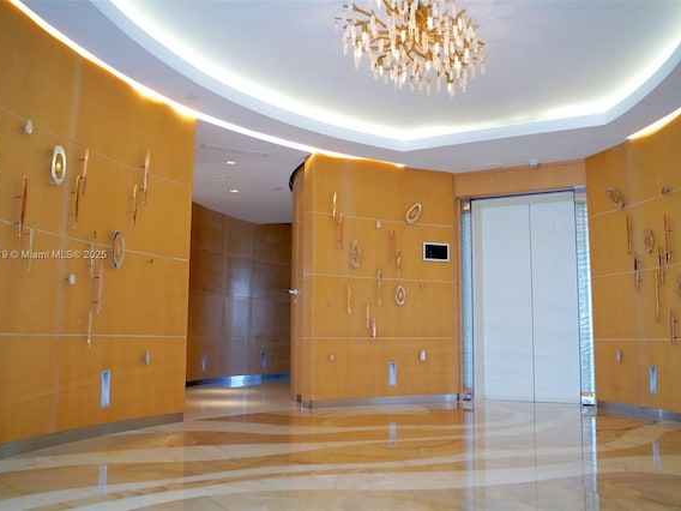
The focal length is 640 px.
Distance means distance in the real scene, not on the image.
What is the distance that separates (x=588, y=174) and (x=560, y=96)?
2303 millimetres

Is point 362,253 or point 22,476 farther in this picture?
point 362,253

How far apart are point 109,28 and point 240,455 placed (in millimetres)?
4238

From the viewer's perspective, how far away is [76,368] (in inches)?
259

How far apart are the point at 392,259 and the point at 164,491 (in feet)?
22.7

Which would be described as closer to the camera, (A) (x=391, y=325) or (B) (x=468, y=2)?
(B) (x=468, y=2)

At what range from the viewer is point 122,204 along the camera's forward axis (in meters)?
7.36

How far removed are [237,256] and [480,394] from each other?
6.85 m

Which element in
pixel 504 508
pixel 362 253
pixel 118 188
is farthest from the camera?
pixel 362 253

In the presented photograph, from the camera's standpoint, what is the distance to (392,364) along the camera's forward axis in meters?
10.7

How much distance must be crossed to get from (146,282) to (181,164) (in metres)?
1.67

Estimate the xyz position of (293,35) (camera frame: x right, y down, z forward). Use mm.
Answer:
(-526, -2442, 7099)

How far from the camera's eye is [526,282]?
445 inches

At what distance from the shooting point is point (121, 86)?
7392 mm

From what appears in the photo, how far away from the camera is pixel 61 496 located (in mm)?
4341

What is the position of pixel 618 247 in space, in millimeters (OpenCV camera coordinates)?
(4304, -121, 9946)

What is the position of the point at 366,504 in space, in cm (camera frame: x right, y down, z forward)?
(17, 163, 418)

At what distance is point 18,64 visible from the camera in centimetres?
576

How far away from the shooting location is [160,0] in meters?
6.35

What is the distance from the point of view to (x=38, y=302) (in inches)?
238

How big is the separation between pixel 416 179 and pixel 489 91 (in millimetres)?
2898

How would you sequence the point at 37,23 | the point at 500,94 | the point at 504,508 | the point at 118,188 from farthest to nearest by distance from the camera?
the point at 500,94 → the point at 118,188 → the point at 37,23 → the point at 504,508

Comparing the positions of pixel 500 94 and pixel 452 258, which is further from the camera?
pixel 452 258
